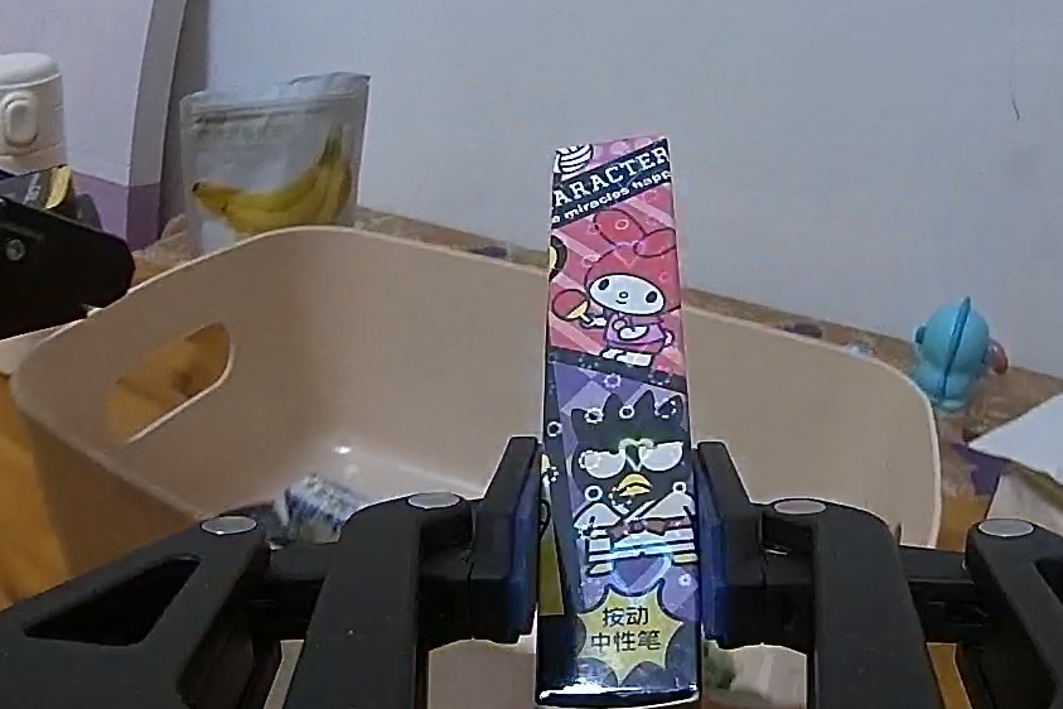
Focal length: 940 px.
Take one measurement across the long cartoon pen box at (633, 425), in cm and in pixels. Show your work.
Physical span ≈ 2.0 cm
Endpoints: (545, 425), (689, 425)
Apparent span = 689 - 545 = 144 px
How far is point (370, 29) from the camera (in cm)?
75.9
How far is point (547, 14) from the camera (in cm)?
70.3
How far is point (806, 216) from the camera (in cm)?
68.1
